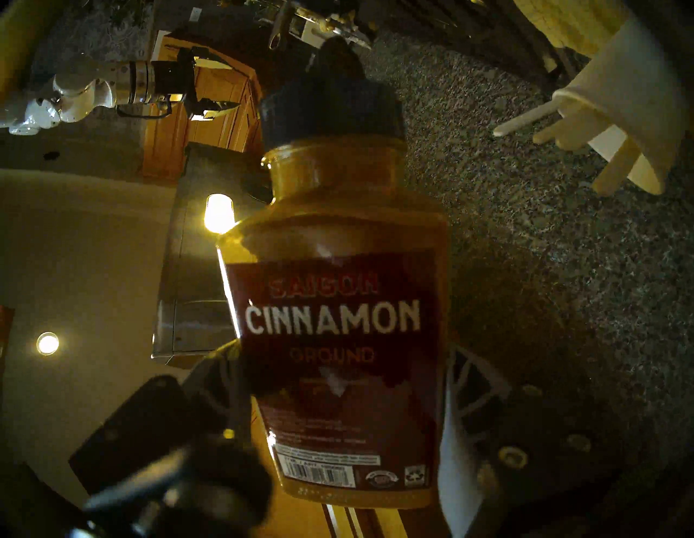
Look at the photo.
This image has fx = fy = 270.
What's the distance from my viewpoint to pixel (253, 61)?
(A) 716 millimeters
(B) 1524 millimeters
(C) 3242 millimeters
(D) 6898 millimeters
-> (B) 1524 millimeters
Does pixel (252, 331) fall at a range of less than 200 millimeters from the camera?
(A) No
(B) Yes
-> (B) Yes
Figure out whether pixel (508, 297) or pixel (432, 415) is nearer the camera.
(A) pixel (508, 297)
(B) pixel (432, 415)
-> (B) pixel (432, 415)
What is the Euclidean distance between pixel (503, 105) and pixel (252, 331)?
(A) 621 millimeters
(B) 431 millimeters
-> (A) 621 millimeters
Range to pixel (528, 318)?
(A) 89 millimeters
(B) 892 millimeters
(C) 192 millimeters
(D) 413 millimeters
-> (D) 413 millimeters
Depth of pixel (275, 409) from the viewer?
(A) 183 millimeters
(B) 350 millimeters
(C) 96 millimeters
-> (C) 96 millimeters
